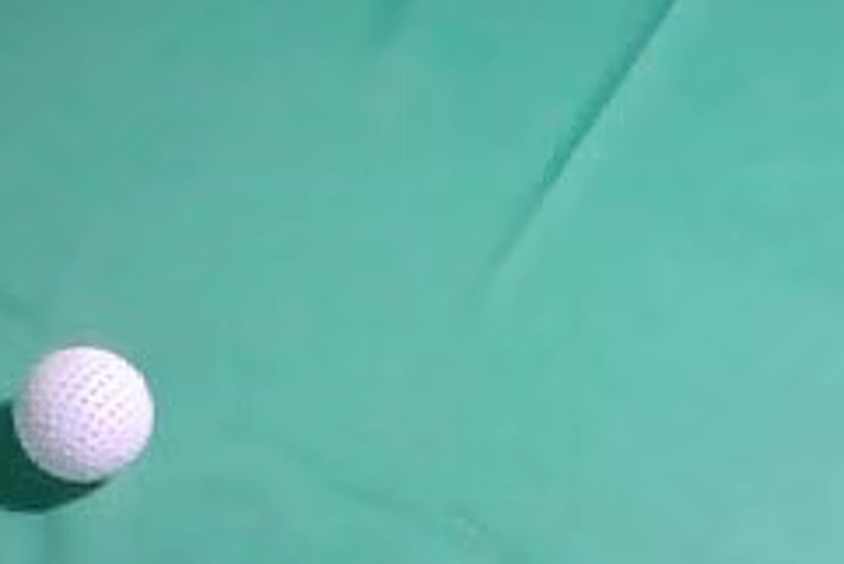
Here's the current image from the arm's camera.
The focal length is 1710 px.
(1) Which way should the ball slide to get closer to the centre of the photo, right or left?
Solution: Right.
(2) Pulling the ball to centre it in the picture: is the trailing edge its right or left side?
Solution: Left.
